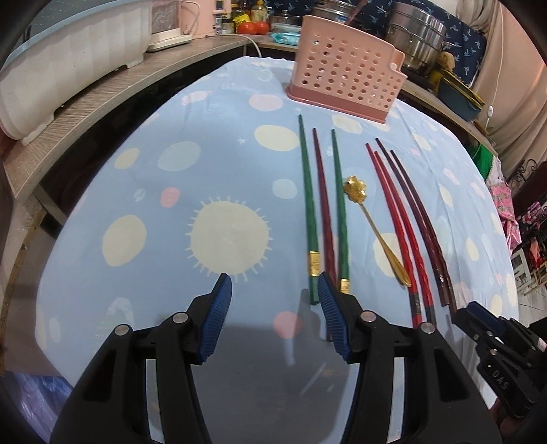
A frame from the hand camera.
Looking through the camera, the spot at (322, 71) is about 25.1 centimetres away.
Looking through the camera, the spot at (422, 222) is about 19.7 centimetres away.
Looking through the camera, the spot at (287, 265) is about 15.4 centimetres away.
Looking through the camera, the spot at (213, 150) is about 20.8 centimetres away.
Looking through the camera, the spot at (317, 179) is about 20.4 centimetres away.
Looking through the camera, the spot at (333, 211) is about 18.6 centimetres away.
